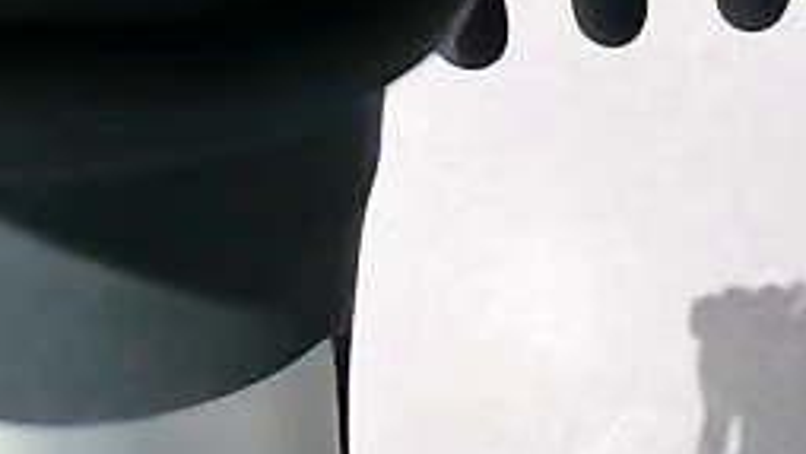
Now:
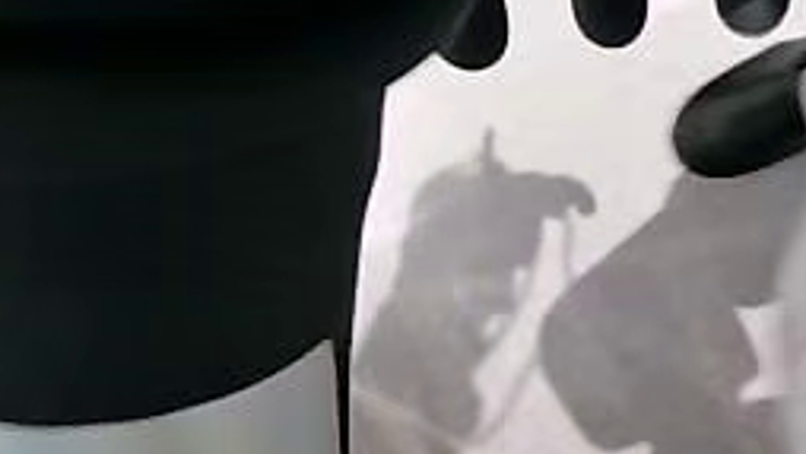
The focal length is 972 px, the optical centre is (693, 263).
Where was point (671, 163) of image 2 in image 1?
out of view
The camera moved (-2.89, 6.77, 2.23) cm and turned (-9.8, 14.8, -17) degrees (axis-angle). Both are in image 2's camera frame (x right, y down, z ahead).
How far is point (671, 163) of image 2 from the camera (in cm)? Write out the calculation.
Same point in image 1: out of view, so can't triangulate
Depth by eye ≈ 69.7 cm
